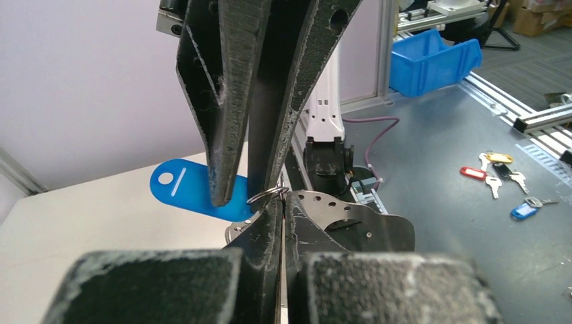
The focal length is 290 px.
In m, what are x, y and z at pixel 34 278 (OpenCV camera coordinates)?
(-0.505, 0.230, 0.574)

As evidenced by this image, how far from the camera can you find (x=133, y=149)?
81.3 cm

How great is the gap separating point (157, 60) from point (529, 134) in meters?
0.866

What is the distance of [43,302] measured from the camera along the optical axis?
53.2 cm

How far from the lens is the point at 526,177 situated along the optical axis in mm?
562

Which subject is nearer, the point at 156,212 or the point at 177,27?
the point at 177,27

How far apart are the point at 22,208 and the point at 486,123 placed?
117.5cm

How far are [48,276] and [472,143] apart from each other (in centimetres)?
94.0

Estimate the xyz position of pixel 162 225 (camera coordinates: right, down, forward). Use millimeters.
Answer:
(-271, 135, 623)

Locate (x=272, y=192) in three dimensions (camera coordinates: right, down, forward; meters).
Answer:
(-0.006, 0.013, 0.127)

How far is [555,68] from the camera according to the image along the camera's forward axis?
2.116m

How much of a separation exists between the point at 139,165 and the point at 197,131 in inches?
8.22

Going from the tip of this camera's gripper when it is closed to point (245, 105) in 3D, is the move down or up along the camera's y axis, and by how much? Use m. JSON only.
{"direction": "up", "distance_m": 0.038}

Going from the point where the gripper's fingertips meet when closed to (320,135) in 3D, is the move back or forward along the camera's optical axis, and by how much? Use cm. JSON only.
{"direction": "forward", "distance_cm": 34.8}

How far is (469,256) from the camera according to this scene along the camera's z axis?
469 mm

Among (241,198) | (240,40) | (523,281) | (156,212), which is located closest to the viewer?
(240,40)

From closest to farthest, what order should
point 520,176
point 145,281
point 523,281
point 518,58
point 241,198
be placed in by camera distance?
point 145,281 < point 241,198 < point 523,281 < point 520,176 < point 518,58

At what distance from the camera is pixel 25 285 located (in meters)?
0.565

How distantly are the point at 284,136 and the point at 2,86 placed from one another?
2.753ft

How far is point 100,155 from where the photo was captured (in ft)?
2.636

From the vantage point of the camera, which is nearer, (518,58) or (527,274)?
(527,274)

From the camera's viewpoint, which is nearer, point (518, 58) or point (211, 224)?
point (211, 224)

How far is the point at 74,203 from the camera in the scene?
0.718 m

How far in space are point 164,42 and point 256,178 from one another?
0.654 meters

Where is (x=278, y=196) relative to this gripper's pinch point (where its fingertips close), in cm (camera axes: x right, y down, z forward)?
(-0.3, -0.3, -1.8)

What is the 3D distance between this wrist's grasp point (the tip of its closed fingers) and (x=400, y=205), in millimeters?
472

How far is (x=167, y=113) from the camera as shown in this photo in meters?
0.767
